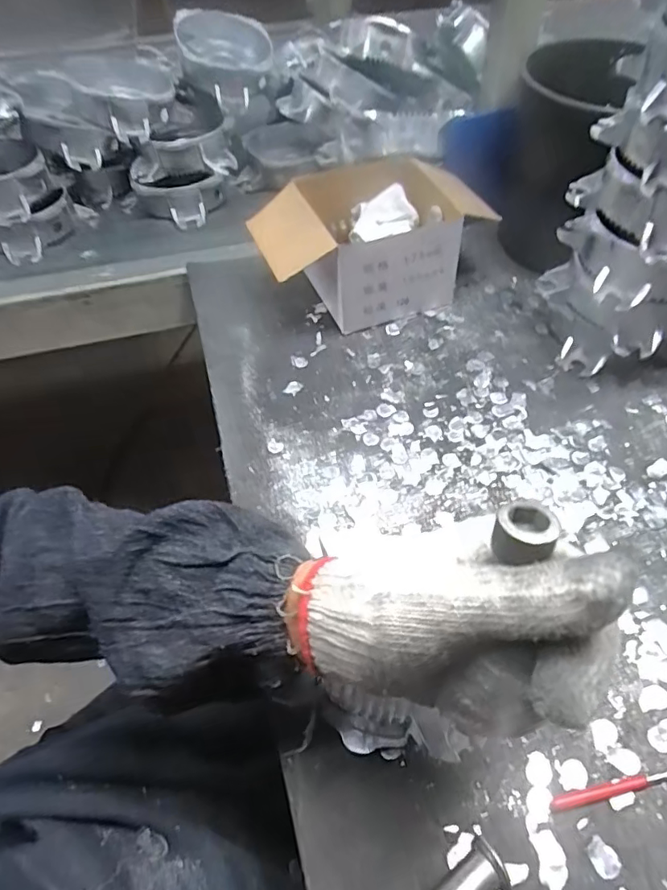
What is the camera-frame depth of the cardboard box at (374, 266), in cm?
56.5
